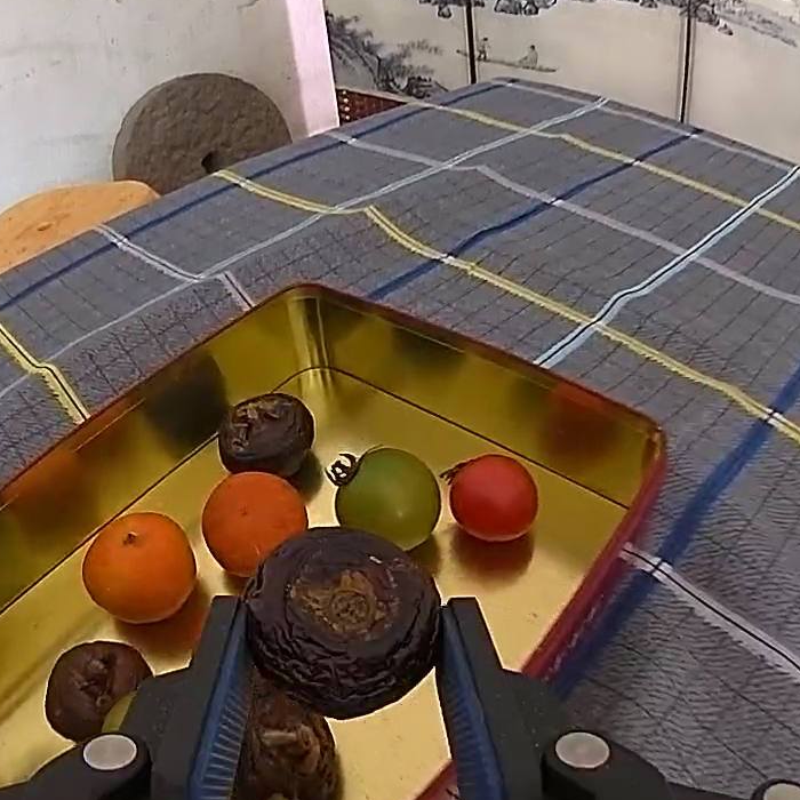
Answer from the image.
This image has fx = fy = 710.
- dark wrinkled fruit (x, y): (x=345, y=636)
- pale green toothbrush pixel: No pale green toothbrush in view
